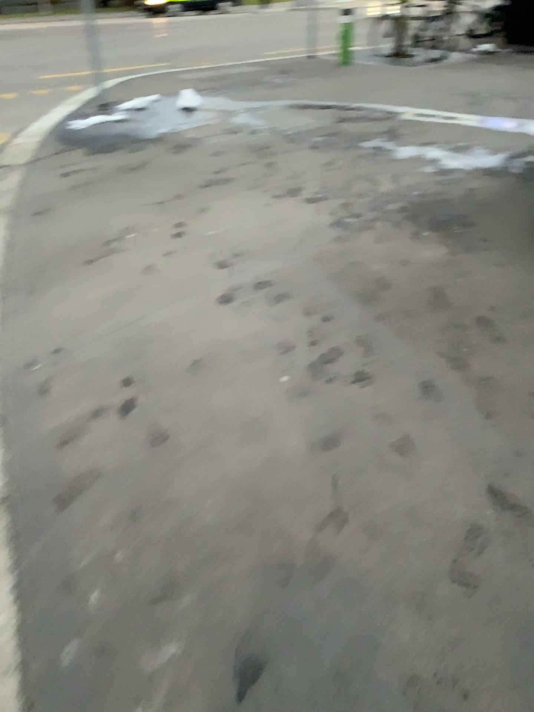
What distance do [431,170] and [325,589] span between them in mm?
3881

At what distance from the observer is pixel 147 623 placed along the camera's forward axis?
143 centimetres

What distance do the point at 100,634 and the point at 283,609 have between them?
446 millimetres

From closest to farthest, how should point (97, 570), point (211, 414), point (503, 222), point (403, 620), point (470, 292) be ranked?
point (403, 620)
point (97, 570)
point (211, 414)
point (470, 292)
point (503, 222)

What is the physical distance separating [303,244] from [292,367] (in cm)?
124

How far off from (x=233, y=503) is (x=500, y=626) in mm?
768

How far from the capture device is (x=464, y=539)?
161 cm

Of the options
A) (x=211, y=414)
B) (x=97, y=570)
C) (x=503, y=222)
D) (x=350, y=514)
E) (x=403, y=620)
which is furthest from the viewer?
(x=503, y=222)

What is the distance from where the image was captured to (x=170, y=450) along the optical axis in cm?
194

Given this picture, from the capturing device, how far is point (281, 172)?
15.0ft

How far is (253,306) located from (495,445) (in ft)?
4.14

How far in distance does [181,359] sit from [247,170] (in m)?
2.69

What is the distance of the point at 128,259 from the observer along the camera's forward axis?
3.23m

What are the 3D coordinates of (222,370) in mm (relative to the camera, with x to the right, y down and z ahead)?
(-171, 85, 2312)

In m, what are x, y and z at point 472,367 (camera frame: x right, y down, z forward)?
(0.82, 0.07, 2.31)

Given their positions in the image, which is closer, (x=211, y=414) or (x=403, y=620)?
(x=403, y=620)

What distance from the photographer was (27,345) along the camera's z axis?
2.50m

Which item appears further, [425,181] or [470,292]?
[425,181]

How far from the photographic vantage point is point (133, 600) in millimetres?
1481

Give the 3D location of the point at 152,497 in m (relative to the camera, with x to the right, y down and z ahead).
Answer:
(-0.34, 0.45, 1.77)

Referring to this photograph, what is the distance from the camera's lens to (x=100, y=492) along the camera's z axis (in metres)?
1.79

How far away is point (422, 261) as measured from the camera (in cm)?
316

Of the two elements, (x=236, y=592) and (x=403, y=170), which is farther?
(x=403, y=170)
